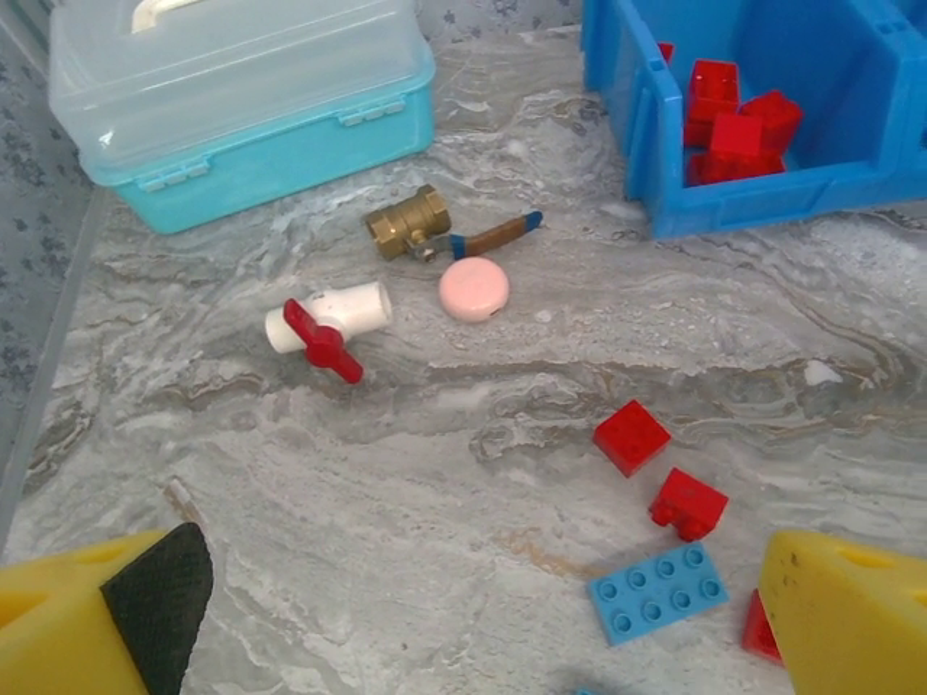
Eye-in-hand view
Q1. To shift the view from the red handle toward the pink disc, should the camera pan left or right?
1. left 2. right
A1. 2

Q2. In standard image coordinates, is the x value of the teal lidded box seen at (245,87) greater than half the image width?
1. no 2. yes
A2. 1

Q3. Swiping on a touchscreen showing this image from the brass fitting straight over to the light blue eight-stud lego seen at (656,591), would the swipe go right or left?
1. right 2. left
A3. 1

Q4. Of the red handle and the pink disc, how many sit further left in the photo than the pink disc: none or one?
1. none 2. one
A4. 2

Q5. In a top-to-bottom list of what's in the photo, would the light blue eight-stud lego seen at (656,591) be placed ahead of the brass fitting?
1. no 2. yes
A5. 1

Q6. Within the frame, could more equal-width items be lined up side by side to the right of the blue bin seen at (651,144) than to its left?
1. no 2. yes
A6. 1

